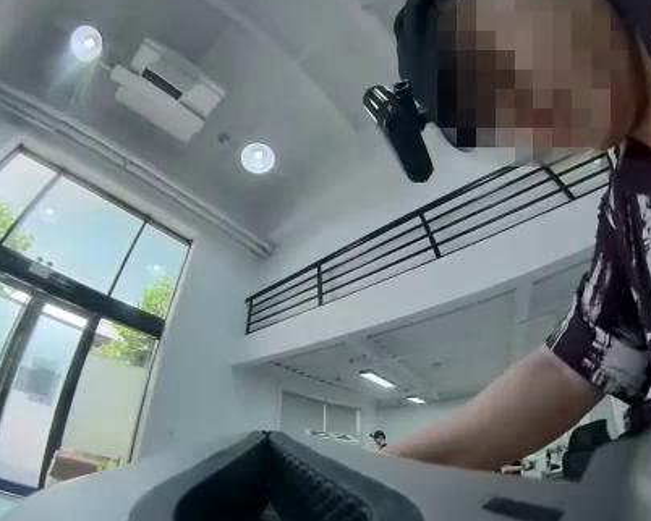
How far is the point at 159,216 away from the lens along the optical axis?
3.653 meters

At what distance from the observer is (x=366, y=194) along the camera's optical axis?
3984mm

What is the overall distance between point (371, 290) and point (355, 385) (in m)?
3.625

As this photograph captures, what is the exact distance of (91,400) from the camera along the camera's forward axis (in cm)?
173.6

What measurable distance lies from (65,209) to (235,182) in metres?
3.217

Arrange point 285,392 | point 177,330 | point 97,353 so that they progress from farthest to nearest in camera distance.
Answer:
point 285,392, point 177,330, point 97,353

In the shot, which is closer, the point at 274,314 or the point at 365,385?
the point at 274,314

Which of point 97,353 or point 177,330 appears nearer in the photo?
point 97,353

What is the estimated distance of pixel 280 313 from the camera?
369.5 cm

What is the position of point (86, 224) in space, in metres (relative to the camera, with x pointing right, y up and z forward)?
(-3.485, 0.753, 2.641)

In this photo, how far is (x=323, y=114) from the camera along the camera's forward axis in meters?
4.187

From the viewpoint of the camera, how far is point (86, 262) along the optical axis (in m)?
2.427

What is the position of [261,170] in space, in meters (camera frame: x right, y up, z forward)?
(-0.962, 1.463, 3.823)

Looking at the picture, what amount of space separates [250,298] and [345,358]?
78.51 inches

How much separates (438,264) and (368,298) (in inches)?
31.06

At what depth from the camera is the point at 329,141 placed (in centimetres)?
457.8

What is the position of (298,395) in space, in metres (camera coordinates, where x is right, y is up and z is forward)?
(-0.444, -2.704, 4.439)

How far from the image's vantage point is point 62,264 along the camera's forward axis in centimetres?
211.9

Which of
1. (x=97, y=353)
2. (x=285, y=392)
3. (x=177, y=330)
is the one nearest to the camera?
(x=97, y=353)

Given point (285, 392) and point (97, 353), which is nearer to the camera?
point (97, 353)

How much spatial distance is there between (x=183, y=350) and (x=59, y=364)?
1698 millimetres

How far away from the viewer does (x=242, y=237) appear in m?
4.571

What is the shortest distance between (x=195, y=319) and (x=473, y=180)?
424.3 centimetres
